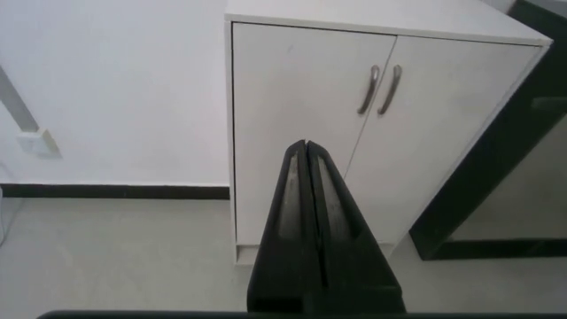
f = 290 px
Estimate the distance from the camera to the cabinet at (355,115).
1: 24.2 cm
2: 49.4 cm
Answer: 2
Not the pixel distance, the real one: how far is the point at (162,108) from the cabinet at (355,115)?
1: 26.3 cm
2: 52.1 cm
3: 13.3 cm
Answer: 2
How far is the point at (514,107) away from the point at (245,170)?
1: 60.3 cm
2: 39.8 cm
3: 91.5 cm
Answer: 1
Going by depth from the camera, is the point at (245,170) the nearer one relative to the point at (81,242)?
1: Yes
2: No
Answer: 1
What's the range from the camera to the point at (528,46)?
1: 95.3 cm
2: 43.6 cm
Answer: 2
